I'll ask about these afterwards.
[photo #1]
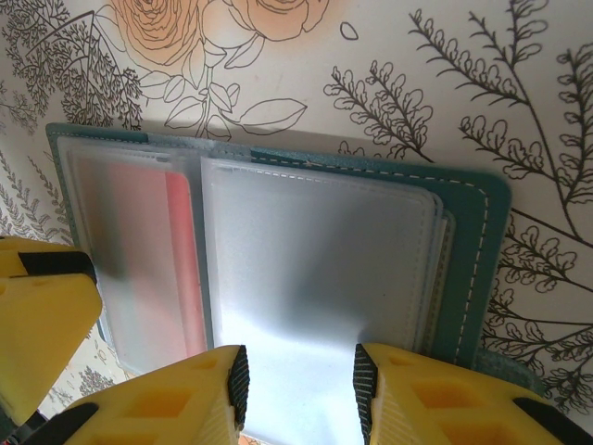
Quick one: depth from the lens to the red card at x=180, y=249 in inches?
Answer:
4.5 in
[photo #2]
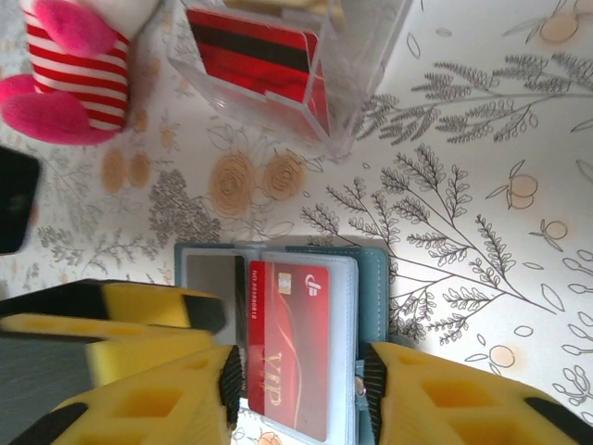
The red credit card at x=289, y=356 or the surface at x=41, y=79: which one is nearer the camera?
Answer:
the red credit card at x=289, y=356
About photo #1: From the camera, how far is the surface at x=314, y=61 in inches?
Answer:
3.2 in
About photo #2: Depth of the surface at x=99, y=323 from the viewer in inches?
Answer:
4.6 in
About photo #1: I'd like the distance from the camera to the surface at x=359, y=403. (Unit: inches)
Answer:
3.6 in
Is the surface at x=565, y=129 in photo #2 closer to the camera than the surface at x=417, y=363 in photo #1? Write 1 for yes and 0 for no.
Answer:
0
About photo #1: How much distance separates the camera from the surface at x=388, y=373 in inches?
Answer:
2.8 in
